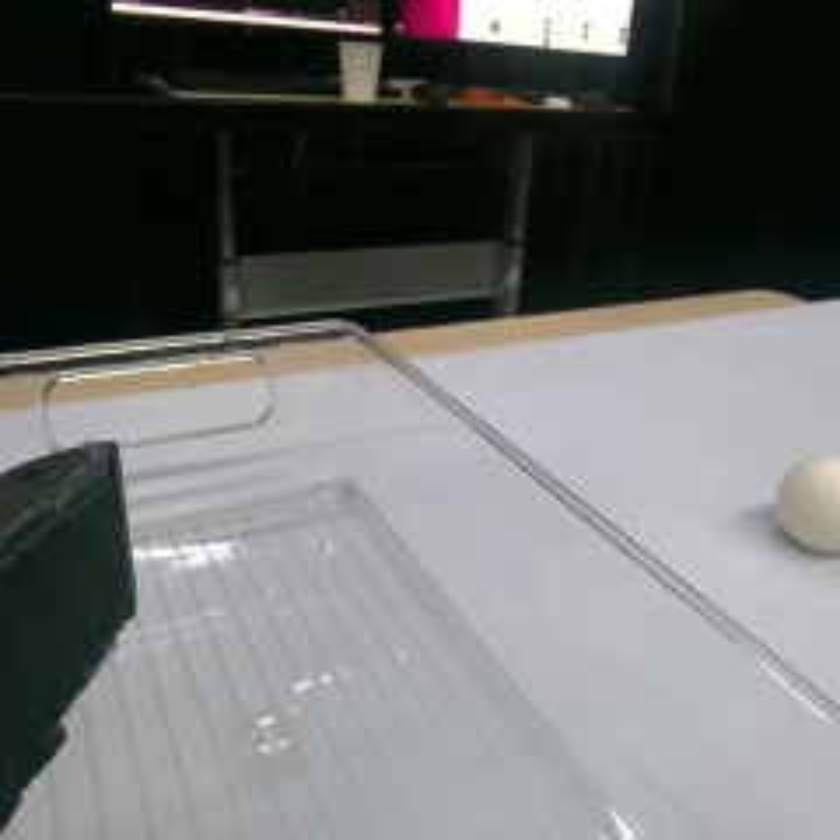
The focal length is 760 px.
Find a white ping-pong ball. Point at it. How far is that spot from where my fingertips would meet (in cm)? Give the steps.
Where the fingertips would meet: pixel (503, 463), depth ≈ 11.2 cm
White ping-pong ball: pixel (827, 505), depth ≈ 30.4 cm
Forward = object depth − fingertip depth = 30.4 − 11.2 = 19.2 cm
Right of the fingertips ≈ 15.0 cm
Down from the fingertips ≈ 2.9 cm
Straight-line distance = √(forward² + right² + down²) = √(19.2² + 15.0² + 2.9²) = 24.5 cm
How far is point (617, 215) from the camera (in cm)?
196.2
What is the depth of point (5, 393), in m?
0.257
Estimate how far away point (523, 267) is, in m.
2.063
